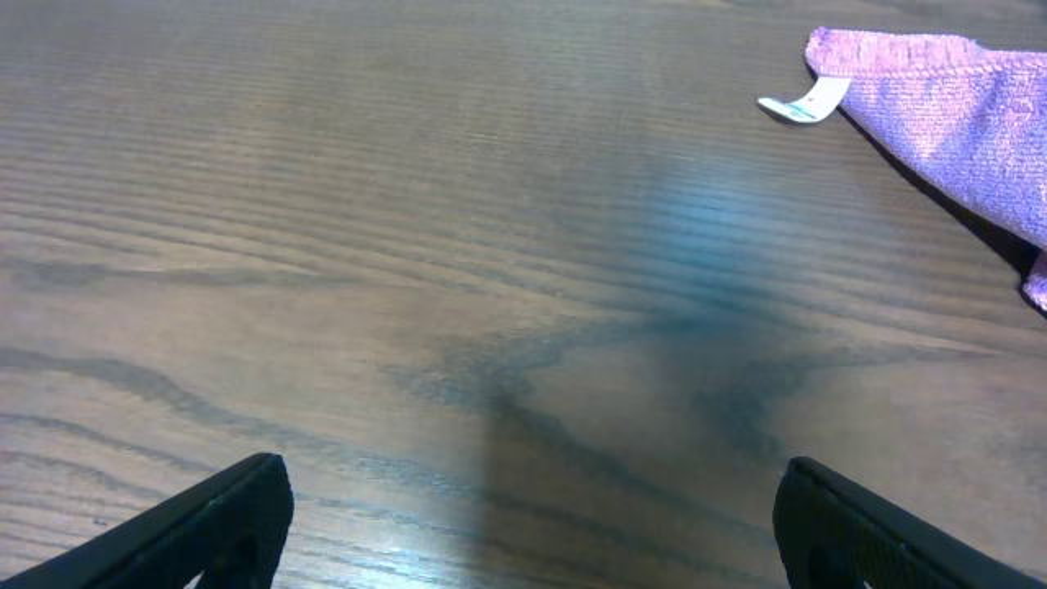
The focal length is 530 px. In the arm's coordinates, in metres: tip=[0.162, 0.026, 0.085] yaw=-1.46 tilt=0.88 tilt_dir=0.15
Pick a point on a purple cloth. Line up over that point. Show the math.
Purple cloth: at (946, 97)
Going straight down, the gripper lands at: (538, 509)
Gap right in the picture ≈ 0.176 m
Gap up in the picture ≈ 0.163 m
Picture right, in the arm's axes = (cos(yaw), sin(yaw)) = (cos(-1.46), sin(-1.46)) = (0.111, -0.994)
Picture up, in the arm's axes = (-sin(yaw), cos(yaw)) = (0.994, 0.111)
Move = gap right × picture right + gap up × picture up = 0.176 × (0.111, -0.994) + 0.163 × (0.994, 0.111) = (0.182, -0.157) m
Target = tip + move = (0.162, 0.026) + (0.182, -0.157) = (0.344, -0.131) m
Length of the move = √(0.182² + (-0.157)²) = 0.240 m
Lined up before the move (within 0.02 m)? 0.240 ≥ 0.02, so no
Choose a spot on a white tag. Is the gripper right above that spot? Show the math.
White tag: at (808, 108)
Going straight down, the gripper lands at: (538, 509)
Gap right in the picture ≈ 0.125 m
Gap up in the picture ≈ 0.170 m
Picture right, in the arm's axes = (cos(yaw), sin(yaw)) = (cos(-1.46), sin(-1.46)) = (0.111, -0.994)
Picture up, in the arm's axes = (-sin(yaw), cos(yaw)) = (0.994, 0.111)
Move = gap right × picture right + gap up × picture up = 0.125 × (0.111, -0.994) + 0.170 × (0.994, 0.111) = (0.183, -0.105) m
Target = tip + move = (0.162, 0.026) + (0.183, -0.105) = (0.345, -0.079) m
Length of the move = √(0.183² + (-0.105)²) = 0.211 m
Lined up (within 0.02 m)? 0.211 ≥ 0.02, so no
